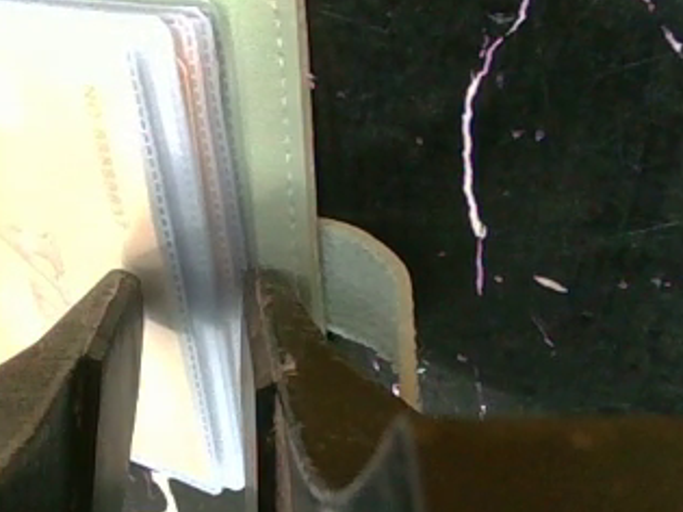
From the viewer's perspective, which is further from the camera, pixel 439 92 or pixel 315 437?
pixel 439 92

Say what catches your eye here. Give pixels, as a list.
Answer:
- clear sleeves (181, 150)

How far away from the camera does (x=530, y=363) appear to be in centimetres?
14.4

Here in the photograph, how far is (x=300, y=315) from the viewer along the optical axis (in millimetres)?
120

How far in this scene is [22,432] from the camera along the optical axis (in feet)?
0.264

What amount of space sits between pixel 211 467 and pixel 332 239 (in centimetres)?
5.6

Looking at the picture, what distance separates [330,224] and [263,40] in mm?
31

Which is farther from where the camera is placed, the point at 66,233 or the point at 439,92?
the point at 66,233

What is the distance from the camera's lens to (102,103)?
0.442ft

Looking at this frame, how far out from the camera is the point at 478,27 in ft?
0.382

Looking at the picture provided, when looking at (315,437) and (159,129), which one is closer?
(315,437)

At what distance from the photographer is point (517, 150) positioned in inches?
4.90

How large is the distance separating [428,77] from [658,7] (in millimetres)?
29

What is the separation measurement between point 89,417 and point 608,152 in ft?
0.231

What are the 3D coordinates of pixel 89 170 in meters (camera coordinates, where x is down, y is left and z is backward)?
(-0.013, 0.039, -0.143)

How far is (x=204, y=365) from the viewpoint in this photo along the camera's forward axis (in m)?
0.161

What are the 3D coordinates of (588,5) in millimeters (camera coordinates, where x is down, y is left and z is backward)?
(-29, -28, -110)

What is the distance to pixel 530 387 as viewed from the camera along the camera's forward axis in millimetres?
147
